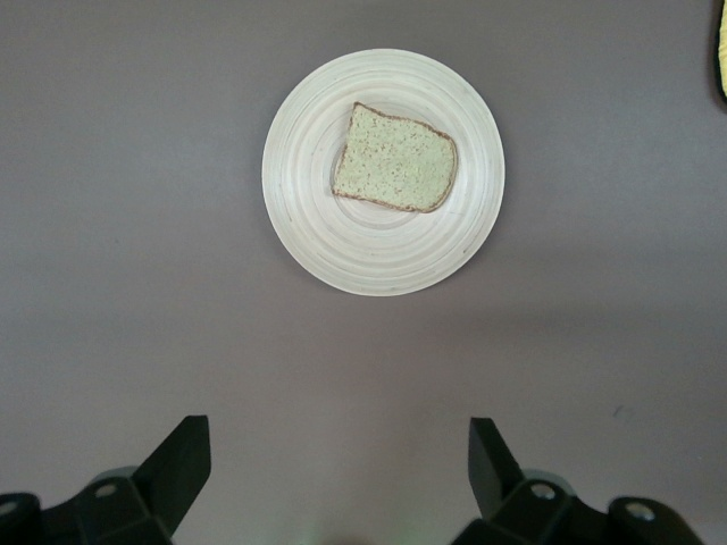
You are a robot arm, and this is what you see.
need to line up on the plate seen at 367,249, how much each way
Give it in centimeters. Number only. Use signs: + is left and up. [-1.0, +6.2]
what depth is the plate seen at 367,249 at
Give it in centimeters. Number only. 58.1
